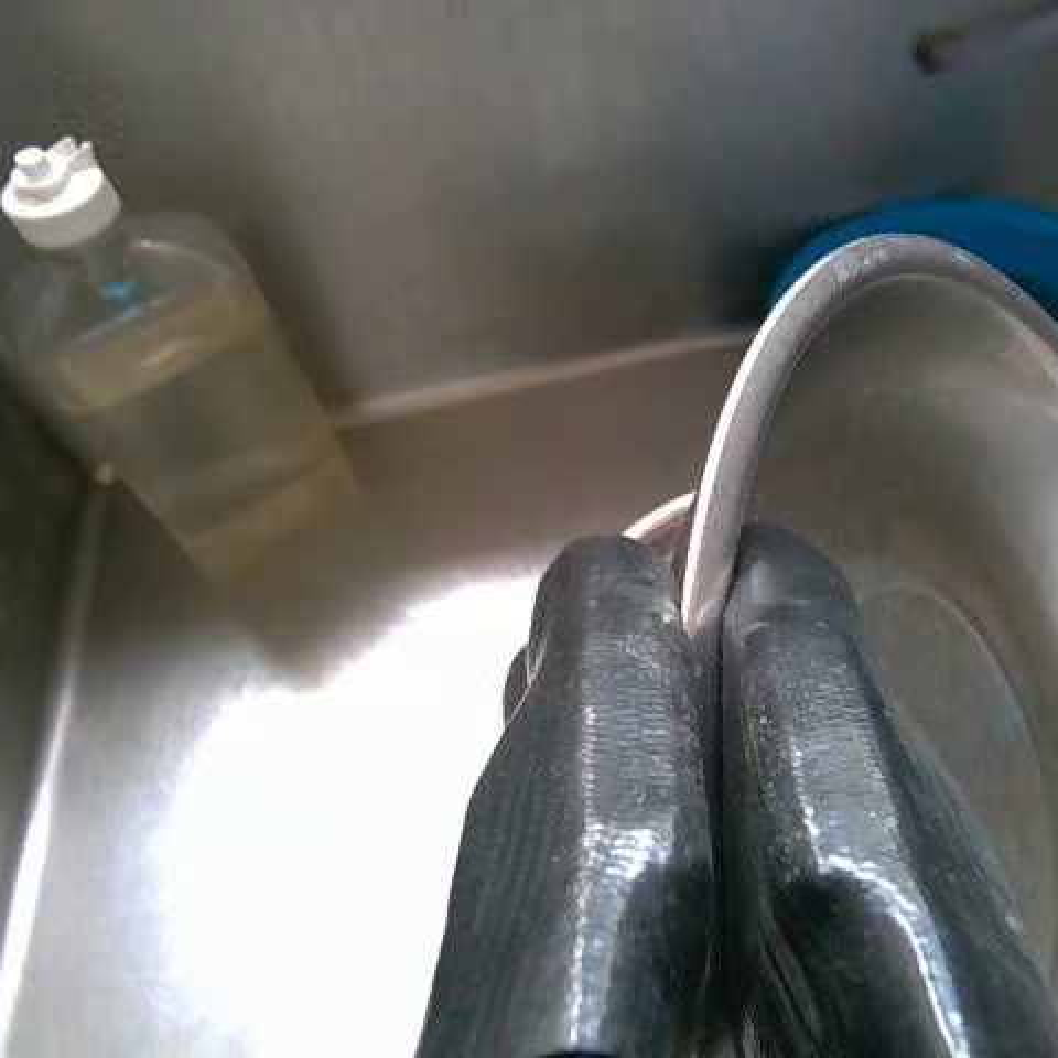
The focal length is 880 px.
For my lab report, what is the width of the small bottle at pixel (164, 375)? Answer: 75 mm.
